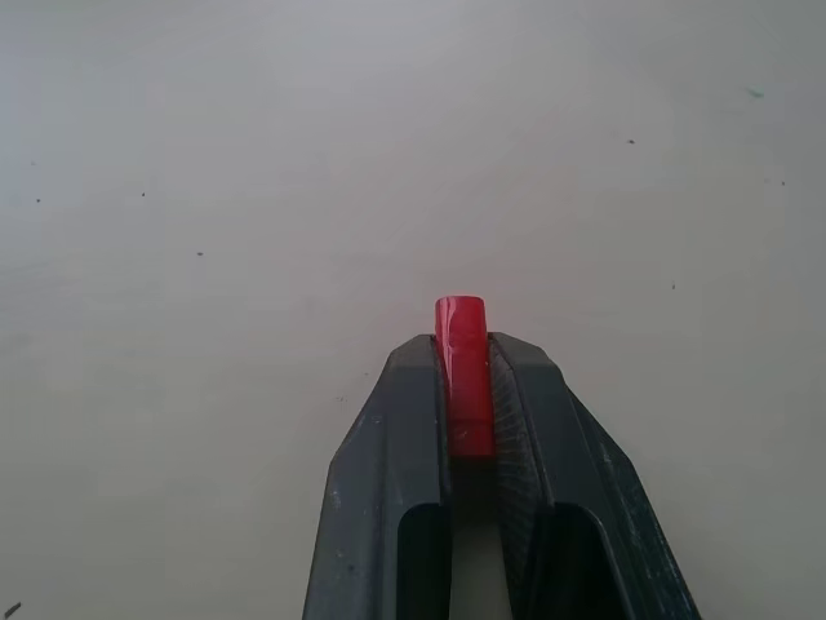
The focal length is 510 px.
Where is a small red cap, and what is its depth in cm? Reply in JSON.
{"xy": [460, 315], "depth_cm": 9.7}
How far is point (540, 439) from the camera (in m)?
0.07
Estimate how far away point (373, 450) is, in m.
0.07
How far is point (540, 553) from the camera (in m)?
0.06
